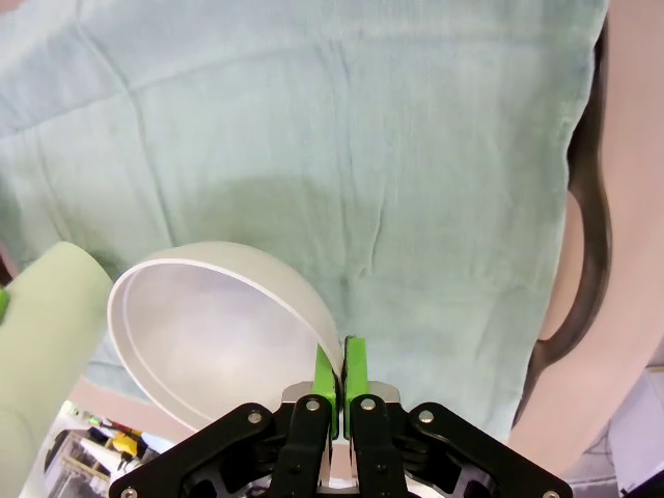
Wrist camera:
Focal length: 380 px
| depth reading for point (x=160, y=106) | 15 cm |
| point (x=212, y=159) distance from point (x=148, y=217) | 6 cm |
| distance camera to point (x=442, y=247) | 17 cm |
